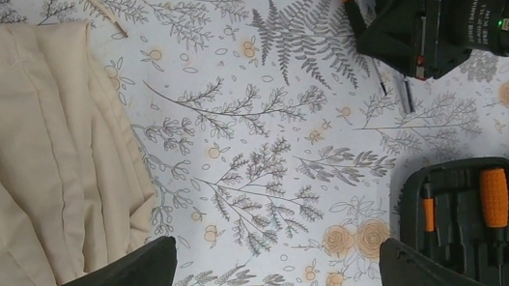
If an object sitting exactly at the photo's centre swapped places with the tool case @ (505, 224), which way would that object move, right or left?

Right

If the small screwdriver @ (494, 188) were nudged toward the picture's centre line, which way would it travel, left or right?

Left

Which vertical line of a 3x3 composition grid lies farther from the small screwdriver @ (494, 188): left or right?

Left

